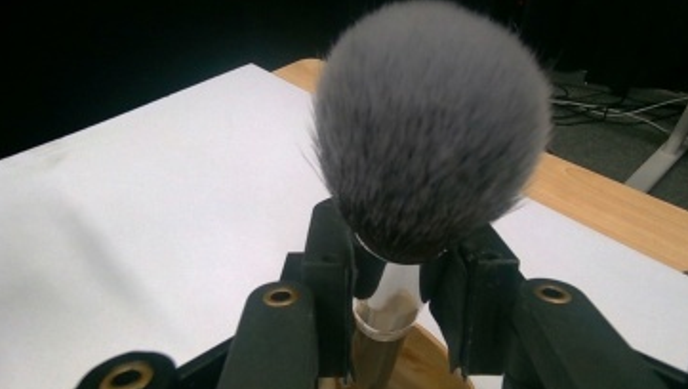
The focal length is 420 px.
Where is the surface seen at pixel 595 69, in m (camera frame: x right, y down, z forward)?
(1.076, -0.534, 1.747)

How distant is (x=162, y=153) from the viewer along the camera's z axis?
1.391ft

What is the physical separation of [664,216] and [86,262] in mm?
469

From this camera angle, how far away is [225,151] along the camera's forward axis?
16.63 inches

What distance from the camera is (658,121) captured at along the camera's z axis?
1558 mm

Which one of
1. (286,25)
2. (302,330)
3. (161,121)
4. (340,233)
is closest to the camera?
(302,330)

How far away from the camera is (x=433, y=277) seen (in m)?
0.091

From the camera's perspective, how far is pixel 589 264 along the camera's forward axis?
289mm

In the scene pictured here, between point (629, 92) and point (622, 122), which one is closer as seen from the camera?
point (622, 122)

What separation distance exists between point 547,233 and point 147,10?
0.941 meters

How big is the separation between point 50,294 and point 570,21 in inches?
78.26

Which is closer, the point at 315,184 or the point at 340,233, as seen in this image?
the point at 340,233

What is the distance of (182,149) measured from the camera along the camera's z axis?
42.8 centimetres

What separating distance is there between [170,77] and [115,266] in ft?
2.688

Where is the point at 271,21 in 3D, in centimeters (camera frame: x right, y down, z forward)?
(-20.7, -49.5, 120.2)

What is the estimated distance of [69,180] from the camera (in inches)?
15.69

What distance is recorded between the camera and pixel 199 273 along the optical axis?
30.4 centimetres

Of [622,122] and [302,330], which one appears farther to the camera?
[622,122]

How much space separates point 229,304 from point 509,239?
0.210 m

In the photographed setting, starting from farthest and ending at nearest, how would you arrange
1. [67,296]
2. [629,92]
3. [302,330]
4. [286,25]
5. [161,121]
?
[629,92]
[286,25]
[161,121]
[67,296]
[302,330]

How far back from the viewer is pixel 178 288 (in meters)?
0.295

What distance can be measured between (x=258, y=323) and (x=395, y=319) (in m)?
0.050

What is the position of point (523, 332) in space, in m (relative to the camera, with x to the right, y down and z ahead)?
(0.030, 0.023, 0.068)
